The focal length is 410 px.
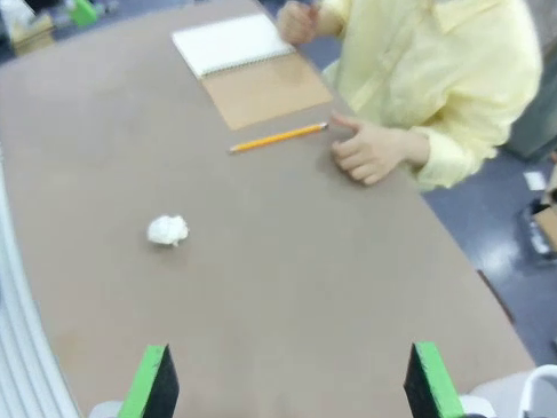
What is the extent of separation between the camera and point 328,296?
0.550 m

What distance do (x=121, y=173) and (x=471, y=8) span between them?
1.978 ft

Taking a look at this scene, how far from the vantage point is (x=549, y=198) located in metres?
1.959

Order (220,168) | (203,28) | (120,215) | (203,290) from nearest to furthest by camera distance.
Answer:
1. (203,290)
2. (120,215)
3. (220,168)
4. (203,28)

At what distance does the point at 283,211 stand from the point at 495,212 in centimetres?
163.9

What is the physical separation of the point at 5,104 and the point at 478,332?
2.903 ft

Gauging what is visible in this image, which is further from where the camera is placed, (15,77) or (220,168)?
(15,77)

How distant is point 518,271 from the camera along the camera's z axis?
1703 mm

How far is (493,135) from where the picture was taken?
0.680 meters

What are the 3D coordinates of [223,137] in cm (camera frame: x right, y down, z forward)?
(-8.8, -11.3, 65.5)

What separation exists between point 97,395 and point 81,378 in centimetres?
2.9

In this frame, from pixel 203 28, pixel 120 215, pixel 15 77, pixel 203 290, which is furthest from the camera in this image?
pixel 203 28

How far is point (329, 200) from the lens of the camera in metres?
0.626

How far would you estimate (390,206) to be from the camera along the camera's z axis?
2.096ft

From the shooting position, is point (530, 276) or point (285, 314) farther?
point (530, 276)

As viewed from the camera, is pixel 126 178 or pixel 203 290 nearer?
pixel 203 290

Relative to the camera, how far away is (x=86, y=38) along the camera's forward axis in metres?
0.740

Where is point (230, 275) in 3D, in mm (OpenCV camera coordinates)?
(-64, 87, 543)

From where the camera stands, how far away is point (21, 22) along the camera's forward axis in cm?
146.2

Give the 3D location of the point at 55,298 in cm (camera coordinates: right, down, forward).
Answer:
(-29.5, 11.2, 48.6)

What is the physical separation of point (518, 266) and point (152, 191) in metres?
1.754

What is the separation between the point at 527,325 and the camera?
1572 mm

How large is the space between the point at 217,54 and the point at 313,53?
151.6cm
